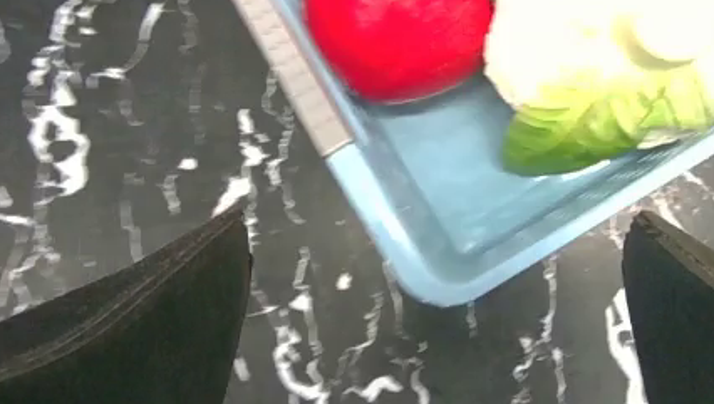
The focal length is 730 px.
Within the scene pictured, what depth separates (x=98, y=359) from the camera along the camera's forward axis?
90mm

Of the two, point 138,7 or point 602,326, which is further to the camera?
point 138,7

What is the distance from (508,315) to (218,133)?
0.415 ft

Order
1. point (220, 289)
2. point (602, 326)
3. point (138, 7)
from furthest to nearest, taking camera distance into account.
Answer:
point (138, 7), point (602, 326), point (220, 289)

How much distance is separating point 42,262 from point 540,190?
181 millimetres

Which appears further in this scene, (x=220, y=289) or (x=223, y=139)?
(x=223, y=139)

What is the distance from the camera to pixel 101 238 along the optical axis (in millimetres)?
279

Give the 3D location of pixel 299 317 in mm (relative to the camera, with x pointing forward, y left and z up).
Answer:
(271, 20, -41)

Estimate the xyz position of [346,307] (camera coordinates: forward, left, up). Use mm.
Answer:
(270, 3, -38)

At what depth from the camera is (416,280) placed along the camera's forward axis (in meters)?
0.16

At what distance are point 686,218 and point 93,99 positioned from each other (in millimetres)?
248

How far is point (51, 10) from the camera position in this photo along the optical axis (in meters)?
0.29

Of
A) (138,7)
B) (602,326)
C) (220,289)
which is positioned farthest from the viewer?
(138,7)

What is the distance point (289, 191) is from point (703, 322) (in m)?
0.19

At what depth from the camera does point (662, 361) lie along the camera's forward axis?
0.12 meters

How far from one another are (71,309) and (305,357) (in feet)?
0.58

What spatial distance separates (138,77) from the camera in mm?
283

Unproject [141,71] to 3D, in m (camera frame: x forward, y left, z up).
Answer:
(0.283, 0.081, 0.050)

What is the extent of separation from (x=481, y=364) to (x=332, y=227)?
0.07m

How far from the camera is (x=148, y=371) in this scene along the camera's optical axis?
0.10m

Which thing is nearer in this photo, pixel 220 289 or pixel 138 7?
pixel 220 289

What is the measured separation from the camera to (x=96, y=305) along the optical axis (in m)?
0.10

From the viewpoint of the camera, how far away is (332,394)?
268mm
